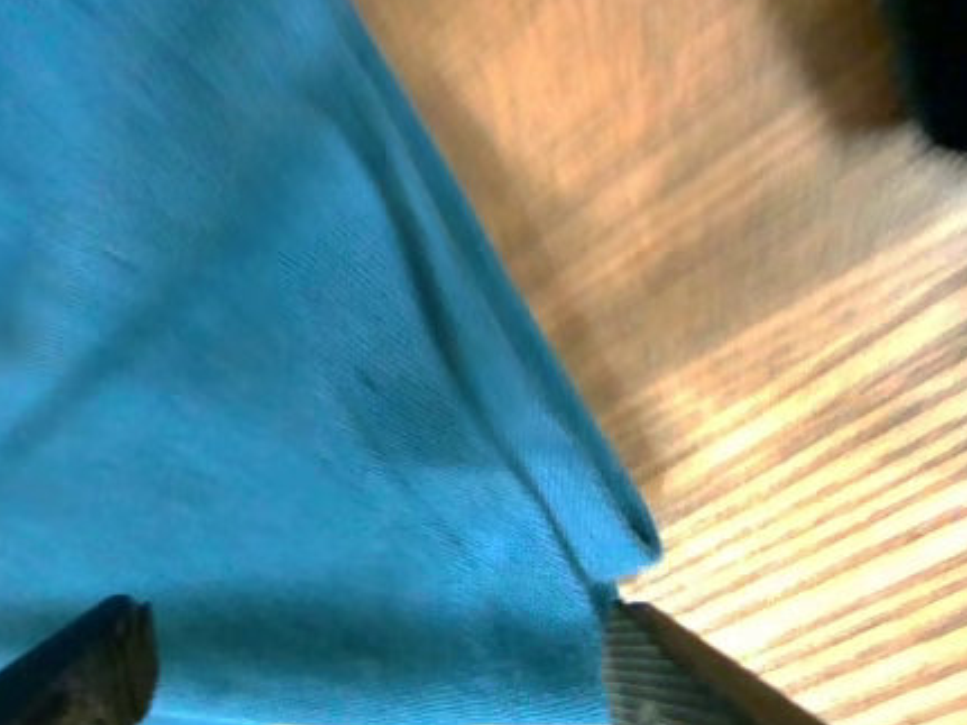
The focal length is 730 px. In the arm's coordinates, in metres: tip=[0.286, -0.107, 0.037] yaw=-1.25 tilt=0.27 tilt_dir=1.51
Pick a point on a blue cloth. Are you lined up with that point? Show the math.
Blue cloth: pixel (108, 346)
Spot straight below the gripper: (436, 485)
Error right in the picture ≈ -0.066 m
Error up in the picture ≈ 0.021 m
Picture right, in the arm's axes = (cos(yaw), sin(yaw)) = (cos(-1.25), sin(-1.25)) = (0.315, -0.949)
Picture up, in the arm's axes = (-sin(yaw), cos(yaw)) = (0.949, 0.315)
Move = error right × picture right + error up × picture up = -0.066 × (0.315, -0.949) + 0.021 × (0.949, 0.315) = (-0.001, 0.069) m
Target = tip + move = (0.286, -0.107) + (-0.001, 0.069) = (0.285, -0.038) m
Length of the move = √((-0.001)² + 0.069²) = 0.069 m
Lined up (within 0.02 m)? 0.069 ≥ 0.02, so no
